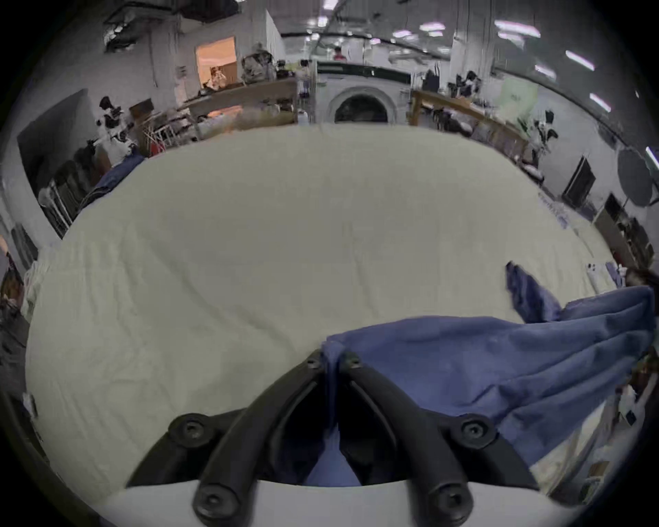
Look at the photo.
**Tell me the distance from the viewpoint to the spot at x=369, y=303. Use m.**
about 0.191 m

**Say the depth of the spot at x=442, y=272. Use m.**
about 0.215 m

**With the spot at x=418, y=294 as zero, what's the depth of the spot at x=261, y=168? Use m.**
about 0.151 m

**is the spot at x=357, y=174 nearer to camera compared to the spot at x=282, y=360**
no

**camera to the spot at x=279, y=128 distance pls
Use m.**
about 0.550 m

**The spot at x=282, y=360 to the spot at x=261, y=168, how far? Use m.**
about 0.350 m

